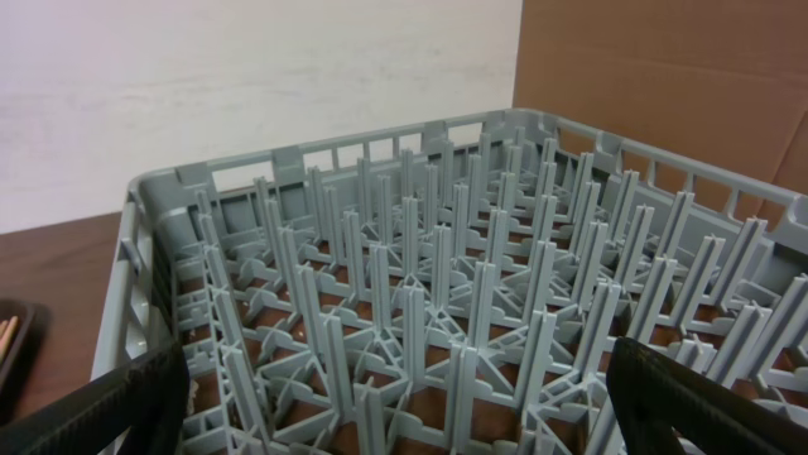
Quick check: fingertips to the grey rack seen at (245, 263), along the approach axis, how far (centimeters)? Answer in a sentence.
Ignoring sideways offset, the grey rack is ahead of the fingertips along the gripper's pointing direction by 26.5 cm.
How much do the fingers need to go left or right to get in line with the grey rack (centimeters)? Answer in a sentence.
Taken left-right from the claw, the grey rack is located 14.9 cm left.
